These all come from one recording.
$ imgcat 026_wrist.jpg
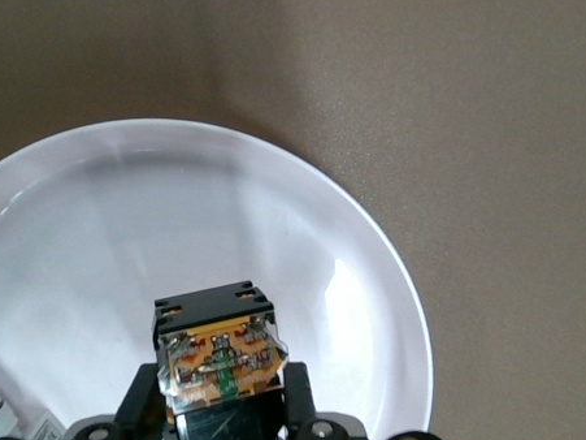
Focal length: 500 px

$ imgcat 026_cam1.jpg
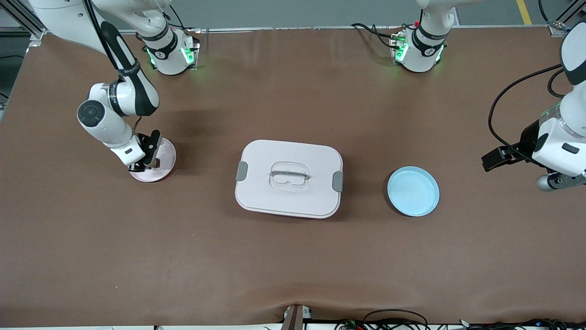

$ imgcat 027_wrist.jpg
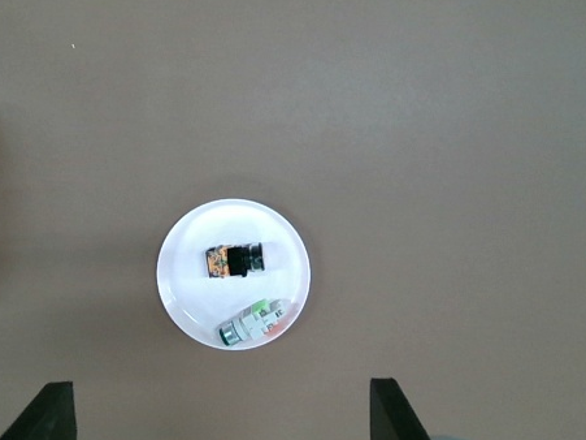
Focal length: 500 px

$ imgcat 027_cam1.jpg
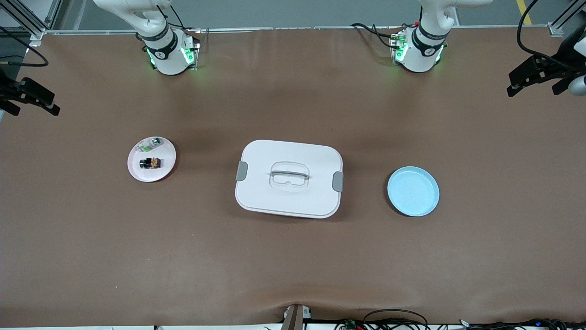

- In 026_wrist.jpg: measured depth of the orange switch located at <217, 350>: 14.1 cm.
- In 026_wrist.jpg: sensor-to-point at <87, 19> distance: 16.0 cm.
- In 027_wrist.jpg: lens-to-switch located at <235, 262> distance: 58.6 cm.
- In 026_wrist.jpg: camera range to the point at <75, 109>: 16.5 cm.
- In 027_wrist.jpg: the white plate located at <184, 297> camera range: 61.7 cm.
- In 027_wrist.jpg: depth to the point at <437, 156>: 61.5 cm.
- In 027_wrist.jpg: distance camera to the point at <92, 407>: 63.0 cm.
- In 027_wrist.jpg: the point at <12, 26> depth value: 57.1 cm.
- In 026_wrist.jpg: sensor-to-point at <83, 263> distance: 17.3 cm.
